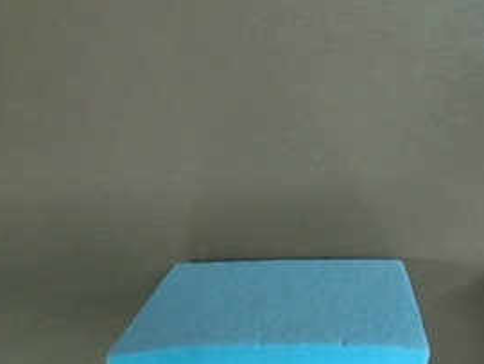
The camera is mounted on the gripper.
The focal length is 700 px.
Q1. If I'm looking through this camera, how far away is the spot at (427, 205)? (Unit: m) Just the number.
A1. 0.178

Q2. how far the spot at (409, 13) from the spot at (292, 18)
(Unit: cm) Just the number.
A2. 3.0

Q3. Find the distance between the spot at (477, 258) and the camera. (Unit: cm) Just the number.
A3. 17.7

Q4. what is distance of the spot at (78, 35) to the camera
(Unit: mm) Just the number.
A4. 186

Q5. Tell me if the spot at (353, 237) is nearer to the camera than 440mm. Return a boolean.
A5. true

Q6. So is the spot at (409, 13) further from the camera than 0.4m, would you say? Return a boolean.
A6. false

